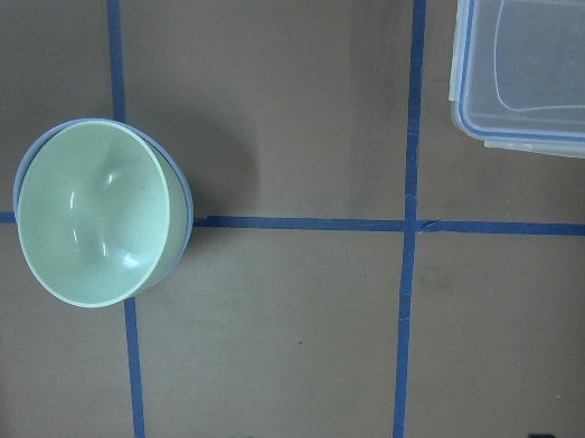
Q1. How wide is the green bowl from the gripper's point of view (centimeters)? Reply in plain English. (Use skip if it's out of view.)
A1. It's about 13 centimetres across.

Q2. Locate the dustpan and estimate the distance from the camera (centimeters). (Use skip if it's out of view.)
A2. skip

